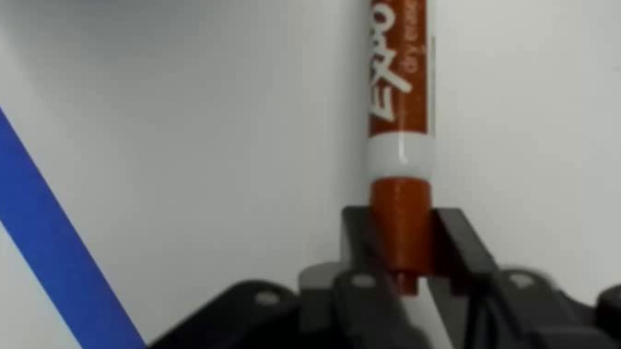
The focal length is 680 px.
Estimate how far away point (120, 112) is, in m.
0.224
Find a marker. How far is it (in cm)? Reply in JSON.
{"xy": [402, 146], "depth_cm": 17.1}
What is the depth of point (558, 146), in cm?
21.5
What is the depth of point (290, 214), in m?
0.228
